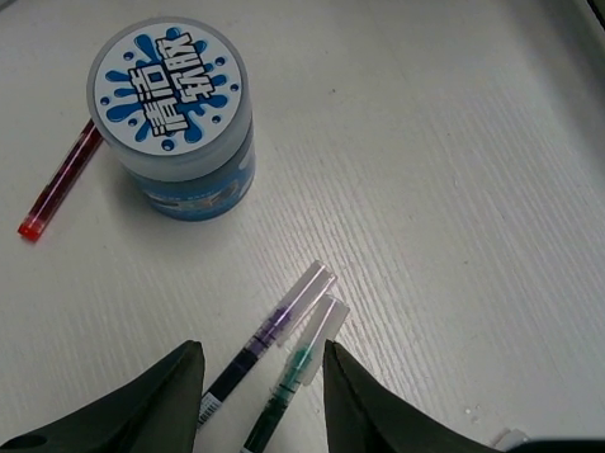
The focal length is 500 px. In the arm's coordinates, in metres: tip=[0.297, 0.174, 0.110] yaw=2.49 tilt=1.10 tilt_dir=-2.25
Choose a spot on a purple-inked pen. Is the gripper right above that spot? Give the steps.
Purple-inked pen: at (264, 343)
Where the gripper would land: (261, 374)
Gap right in the image ≈ 0.001 m
Gap up in the image ≈ 0.016 m
Image right, in the arm's axes = (cos(yaw), sin(yaw)) = (cos(2.49), sin(2.49)) = (-0.795, 0.606)
Image up, in the arm's axes = (-sin(yaw), cos(yaw)) = (-0.606, -0.795)
Move = gap right × image right + gap up × image up = 0.001 × (-0.795, 0.606) + 0.016 × (-0.606, -0.795) = (-0.010, -0.012) m
New position = tip + move = (0.297, 0.174) + (-0.010, -0.012) = (0.287, 0.162) m
Distance to move = √((-0.010)² + (-0.012)²) = 0.016 m
Lined up (within 0.02 m)? 0.016 < 0.02, so yes
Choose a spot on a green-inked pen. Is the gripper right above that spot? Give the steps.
Green-inked pen: at (264, 432)
Where the gripper would land: (261, 374)
Gap right in the image ≈ 0.001 m
Gap up in the image ≈ -0.027 m
Image right, in the arm's axes = (cos(yaw), sin(yaw)) = (cos(2.49), sin(2.49)) = (-0.795, 0.606)
Image up, in the arm's axes = (-sin(yaw), cos(yaw)) = (-0.606, -0.795)
Move = gap right × image right + gap up × image up = 0.001 × (-0.795, 0.606) + (-0.027) × (-0.606, -0.795) = (0.016, 0.022) m
New position = tip + move = (0.297, 0.174) + (0.016, 0.022) = (0.313, 0.196) m
Distance to move = √(0.016² + 0.022²) = 0.027 m
Lined up (within 0.02 m)? 0.027 ≥ 0.02, so no
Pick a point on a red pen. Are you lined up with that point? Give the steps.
Red pen: at (61, 184)
Where the gripper would land: (261, 374)
Gap right in the image ≈ -0.104 m
Gap up in the image ≈ 0.095 m
Image right, in the arm's axes = (cos(yaw), sin(yaw)) = (cos(2.49), sin(2.49)) = (-0.795, 0.606)
Image up, in the arm's axes = (-sin(yaw), cos(yaw)) = (-0.606, -0.795)
Move = gap right × image right + gap up × image up = -0.104 × (-0.795, 0.606) + 0.095 × (-0.606, -0.795) = (0.025, -0.139) m
New position = tip + move = (0.297, 0.174) + (0.025, -0.139) = (0.322, 0.035) m
Distance to move = √(0.025² + (-0.139)²) = 0.141 m
Lined up (within 0.02 m)? 0.141 ≥ 0.02, so no
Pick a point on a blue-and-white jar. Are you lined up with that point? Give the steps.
Blue-and-white jar: at (173, 114)
Where the gripper would land: (261, 374)
Gap right in the image ≈ -0.036 m
Gap up in the image ≈ 0.096 m
Image right, in the arm's axes = (cos(yaw), sin(yaw)) = (cos(2.49), sin(2.49)) = (-0.795, 0.606)
Image up, in the arm's axes = (-sin(yaw), cos(yaw)) = (-0.606, -0.795)
Move = gap right × image right + gap up × image up = -0.036 × (-0.795, 0.606) + 0.096 × (-0.606, -0.795) = (-0.030, -0.098) m
New position = tip + move = (0.297, 0.174) + (-0.030, -0.098) = (0.267, 0.076) m
Distance to move = √((-0.030)² + (-0.098)²) = 0.102 m
Lined up (within 0.02 m)? 0.102 ≥ 0.02, so no
